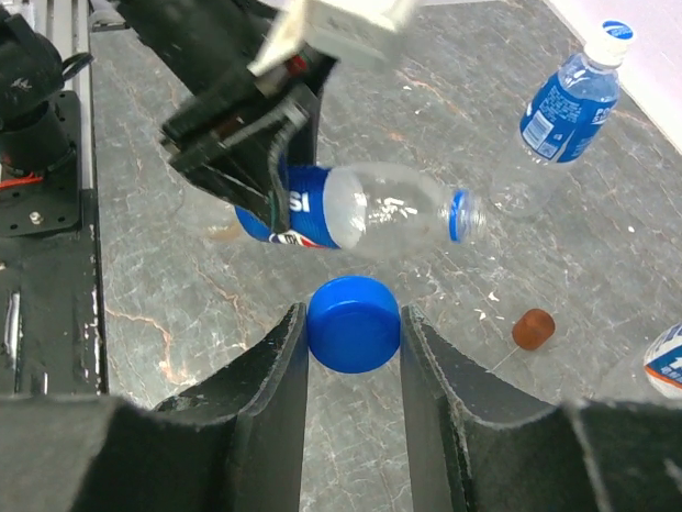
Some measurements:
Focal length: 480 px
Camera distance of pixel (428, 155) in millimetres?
557mm.
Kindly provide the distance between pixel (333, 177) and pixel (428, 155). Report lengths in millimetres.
Roughly 287mm.
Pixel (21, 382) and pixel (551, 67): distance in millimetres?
About 735mm apart.
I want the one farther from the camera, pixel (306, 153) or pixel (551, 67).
Pixel (551, 67), I'd say.
